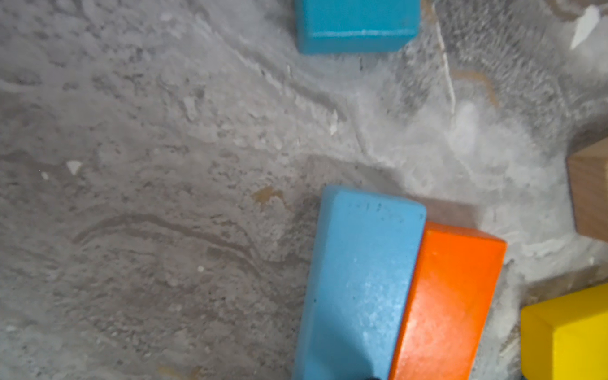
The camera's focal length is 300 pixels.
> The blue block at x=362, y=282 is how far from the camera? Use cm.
7.9 cm
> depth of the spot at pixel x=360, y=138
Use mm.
91 mm
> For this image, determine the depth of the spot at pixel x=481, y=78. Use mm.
93 mm
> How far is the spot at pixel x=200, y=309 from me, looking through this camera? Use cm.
9.3 cm
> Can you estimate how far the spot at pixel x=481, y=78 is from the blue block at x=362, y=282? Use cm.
6.9 cm
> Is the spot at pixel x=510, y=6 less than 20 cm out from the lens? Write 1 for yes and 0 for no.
1
